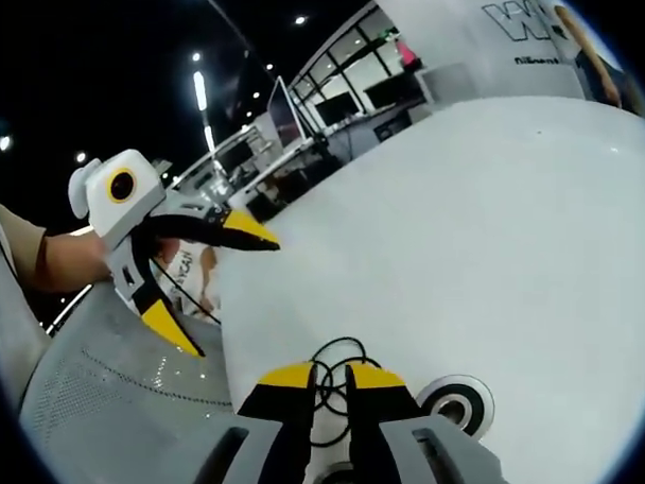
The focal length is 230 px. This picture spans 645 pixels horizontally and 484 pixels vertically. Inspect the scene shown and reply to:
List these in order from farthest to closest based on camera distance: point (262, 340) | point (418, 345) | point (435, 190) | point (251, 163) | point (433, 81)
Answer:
point (251, 163)
point (433, 81)
point (435, 190)
point (262, 340)
point (418, 345)

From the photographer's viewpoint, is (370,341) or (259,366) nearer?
(370,341)

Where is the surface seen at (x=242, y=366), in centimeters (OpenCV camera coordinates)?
(-8.1, 12.2, 18.8)

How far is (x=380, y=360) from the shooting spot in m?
0.13

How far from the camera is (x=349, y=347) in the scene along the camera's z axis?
0.15 m

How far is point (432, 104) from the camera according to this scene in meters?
1.32

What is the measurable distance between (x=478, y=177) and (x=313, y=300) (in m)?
0.26

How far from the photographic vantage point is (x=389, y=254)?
21.5 cm

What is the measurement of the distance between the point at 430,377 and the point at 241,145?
3.44m

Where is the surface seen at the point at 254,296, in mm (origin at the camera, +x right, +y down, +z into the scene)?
(-94, 74, 290)

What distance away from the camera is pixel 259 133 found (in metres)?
3.25

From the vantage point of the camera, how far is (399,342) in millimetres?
134

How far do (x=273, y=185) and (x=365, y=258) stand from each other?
2.88 meters

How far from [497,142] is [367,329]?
396mm

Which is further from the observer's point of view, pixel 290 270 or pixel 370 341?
pixel 290 270

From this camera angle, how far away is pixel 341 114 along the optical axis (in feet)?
7.13

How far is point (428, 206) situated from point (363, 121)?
1.91m

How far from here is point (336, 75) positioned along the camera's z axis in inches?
114.62

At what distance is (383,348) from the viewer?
0.14m

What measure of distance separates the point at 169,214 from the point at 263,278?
0.18 metres

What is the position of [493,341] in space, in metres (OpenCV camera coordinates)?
(0.102, 0.058, 0.095)

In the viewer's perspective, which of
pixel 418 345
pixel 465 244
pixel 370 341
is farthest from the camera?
pixel 465 244

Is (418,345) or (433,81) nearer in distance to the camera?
(418,345)
